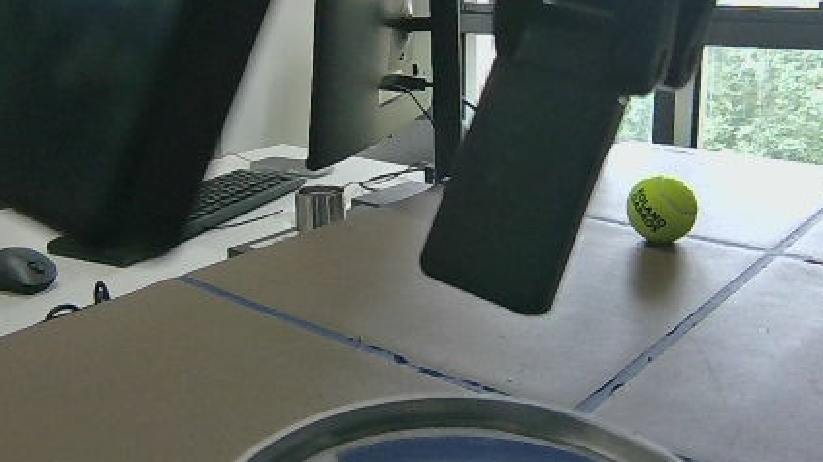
Not the length, the width: how wide is the ball @ 660,200?
a. 0.14 metres b. 0.07 metres c. 0.03 metres
Answer: b. 0.07 metres
What distance separates the ball @ 660,200 from the camera?
a. 1.71 metres b. 0.87 metres c. 6.55 metres d. 3.35 metres
Answer: b. 0.87 metres
